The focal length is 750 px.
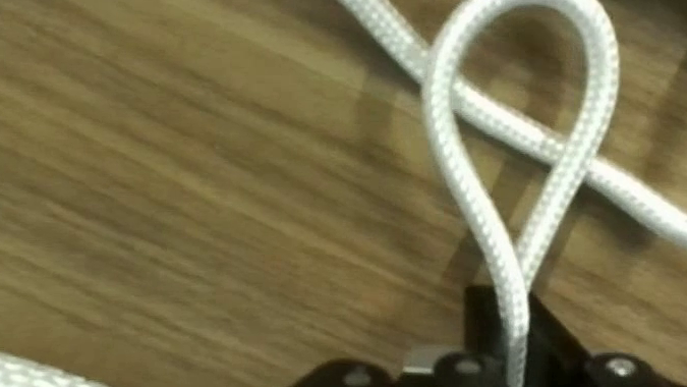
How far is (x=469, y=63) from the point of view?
15.7 cm

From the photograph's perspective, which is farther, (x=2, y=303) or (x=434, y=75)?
(x=2, y=303)

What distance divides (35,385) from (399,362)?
83 millimetres

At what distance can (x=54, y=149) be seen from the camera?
16.4 cm

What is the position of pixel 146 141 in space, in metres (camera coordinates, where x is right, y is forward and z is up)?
(-0.043, 0.164, 0.011)

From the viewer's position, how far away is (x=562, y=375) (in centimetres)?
14.5

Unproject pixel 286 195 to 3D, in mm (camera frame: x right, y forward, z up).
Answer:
(-13, 166, 0)

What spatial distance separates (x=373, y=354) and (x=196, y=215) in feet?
0.171

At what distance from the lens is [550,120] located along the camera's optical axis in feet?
0.525

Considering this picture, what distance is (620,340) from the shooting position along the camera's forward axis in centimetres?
17.1

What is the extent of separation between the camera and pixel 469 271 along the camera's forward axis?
0.552 ft

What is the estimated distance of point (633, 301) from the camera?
169 mm

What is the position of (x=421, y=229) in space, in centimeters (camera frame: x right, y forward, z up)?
(1.8, 16.7, -0.8)

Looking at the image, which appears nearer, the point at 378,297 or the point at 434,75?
the point at 434,75

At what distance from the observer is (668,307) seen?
0.169 metres

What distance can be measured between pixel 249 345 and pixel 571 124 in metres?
0.088

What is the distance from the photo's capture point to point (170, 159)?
16.4cm

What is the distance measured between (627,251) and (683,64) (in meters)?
0.042

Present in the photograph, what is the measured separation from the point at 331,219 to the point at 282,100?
2.8 cm
